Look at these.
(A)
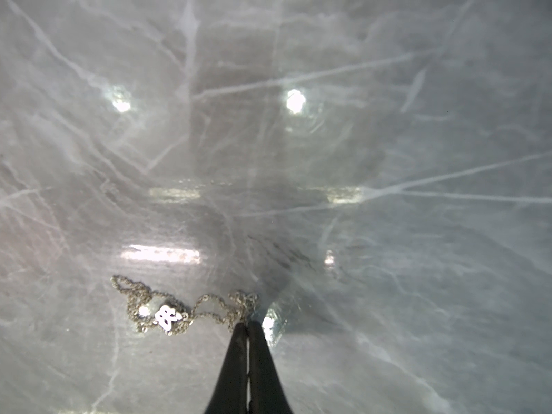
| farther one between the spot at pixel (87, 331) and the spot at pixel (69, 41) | The spot at pixel (87, 331). |
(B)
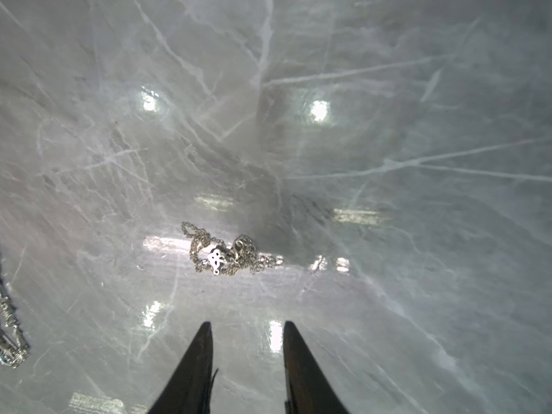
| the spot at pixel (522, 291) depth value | 12.5 cm. |
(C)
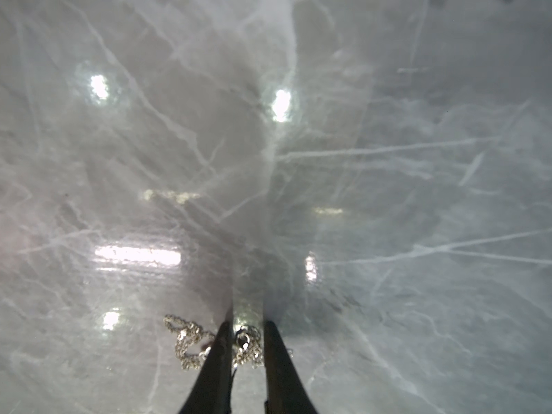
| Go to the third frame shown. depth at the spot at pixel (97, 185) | 7.2 cm. |
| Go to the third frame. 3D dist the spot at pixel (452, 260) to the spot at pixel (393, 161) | 4.7 cm. |
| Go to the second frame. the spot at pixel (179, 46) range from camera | 9.5 cm. |
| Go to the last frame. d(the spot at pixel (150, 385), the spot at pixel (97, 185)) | 9.0 cm. |
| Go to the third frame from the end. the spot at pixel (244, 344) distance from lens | 8.1 cm. |
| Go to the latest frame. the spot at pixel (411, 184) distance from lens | 8.8 cm. |
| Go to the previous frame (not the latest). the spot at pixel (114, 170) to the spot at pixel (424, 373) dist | 19.7 cm. |
